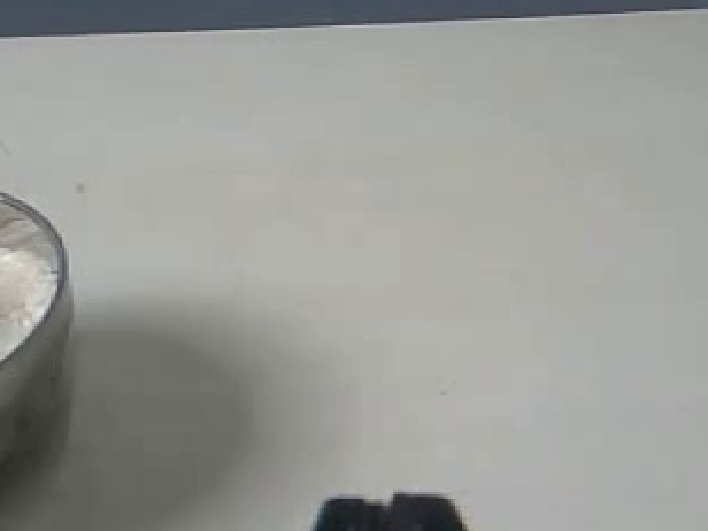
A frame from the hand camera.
- viewer distance to the spot at pixel (486, 14) (millimetres): 974
- closest between the spot at pixel (630, 449) and the spot at pixel (21, 182): spot at pixel (630, 449)
- the spot at pixel (513, 375)/the spot at pixel (49, 143) closer to camera: spot at pixel (513, 375)
- the spot at pixel (380, 54) z-depth (millimetres): 647
- the spot at pixel (83, 125) z-depth (millimetres): 577
- distance between the spot at pixel (21, 182) and the spot at pixel (380, 54) (millimetres): 221
